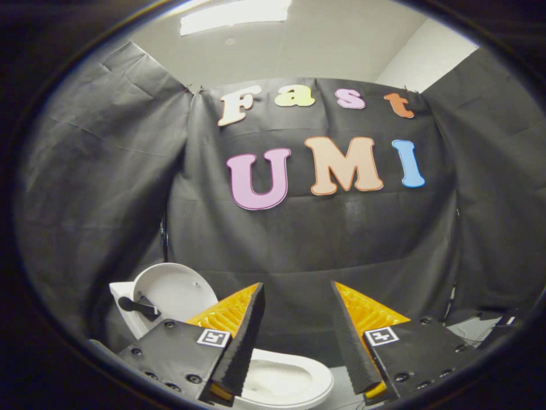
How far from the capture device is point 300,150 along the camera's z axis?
0.784 metres

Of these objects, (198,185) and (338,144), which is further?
(198,185)

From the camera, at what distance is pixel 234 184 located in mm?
833

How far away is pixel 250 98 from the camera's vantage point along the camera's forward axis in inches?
36.49

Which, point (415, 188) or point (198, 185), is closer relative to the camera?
point (415, 188)

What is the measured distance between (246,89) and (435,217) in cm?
133.7

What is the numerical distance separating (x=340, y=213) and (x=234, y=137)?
2.188ft

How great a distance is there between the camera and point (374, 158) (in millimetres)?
725

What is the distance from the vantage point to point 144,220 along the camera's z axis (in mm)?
688

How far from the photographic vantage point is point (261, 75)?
102.3 cm

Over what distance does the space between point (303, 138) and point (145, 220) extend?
2.734 feet

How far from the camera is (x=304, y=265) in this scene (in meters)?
0.683

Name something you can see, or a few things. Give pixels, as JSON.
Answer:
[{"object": "white tank", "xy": [124, 310]}]

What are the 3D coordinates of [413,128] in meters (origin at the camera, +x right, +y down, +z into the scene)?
(0.762, -0.512, 0.741)

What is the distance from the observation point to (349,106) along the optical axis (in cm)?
81.2

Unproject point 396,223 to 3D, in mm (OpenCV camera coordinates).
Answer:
(505, 85, 647)

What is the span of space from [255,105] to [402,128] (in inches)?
32.71
